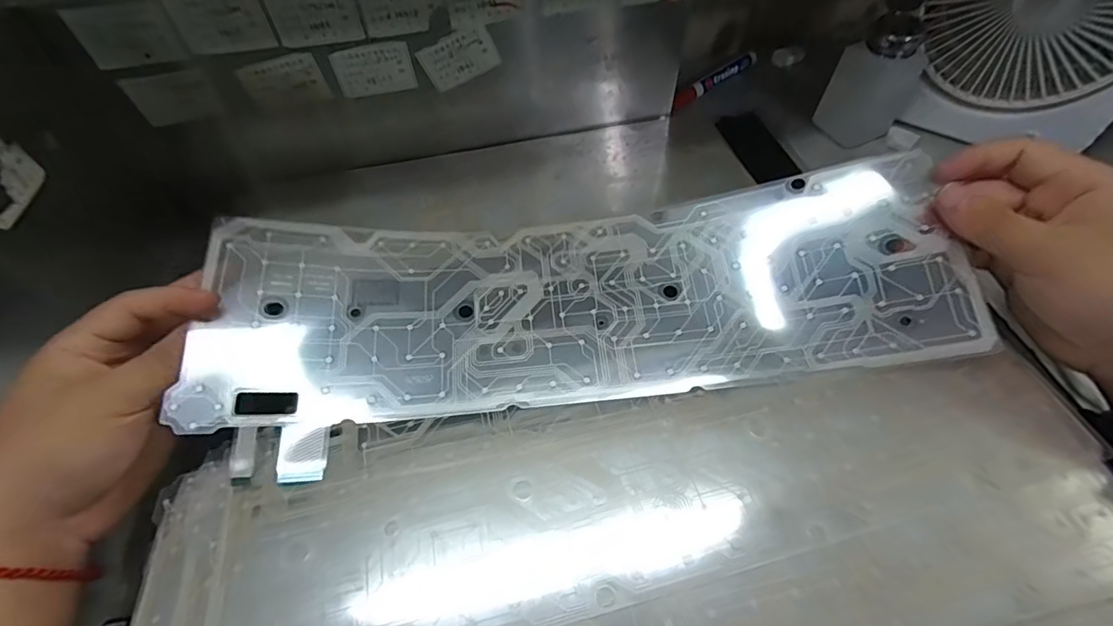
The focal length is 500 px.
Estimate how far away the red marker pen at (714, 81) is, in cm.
52.2
